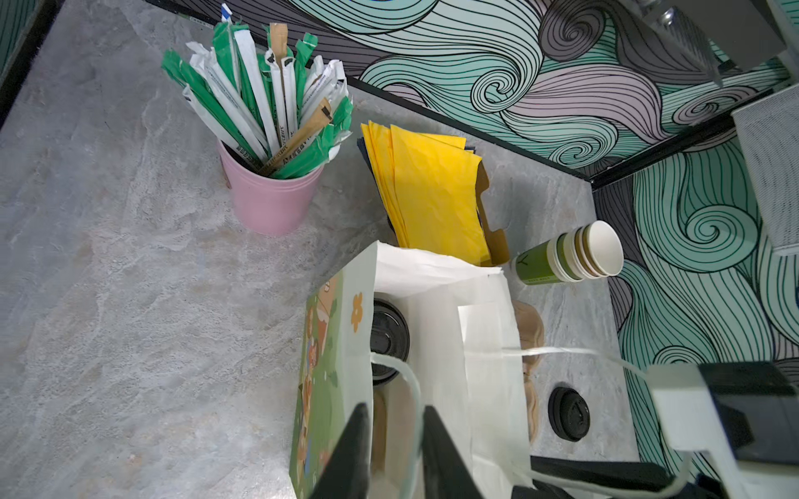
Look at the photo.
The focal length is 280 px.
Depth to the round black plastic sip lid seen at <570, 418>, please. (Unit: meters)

0.527 meters.

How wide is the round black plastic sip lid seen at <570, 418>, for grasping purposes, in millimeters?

84 millimeters.

